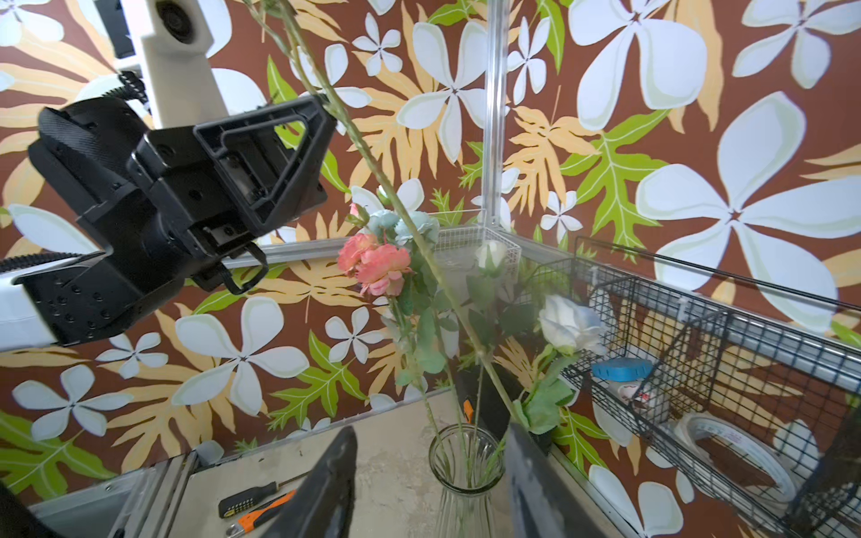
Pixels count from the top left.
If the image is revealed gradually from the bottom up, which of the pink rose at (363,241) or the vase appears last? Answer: the pink rose
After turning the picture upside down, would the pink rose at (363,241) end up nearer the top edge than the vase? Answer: no
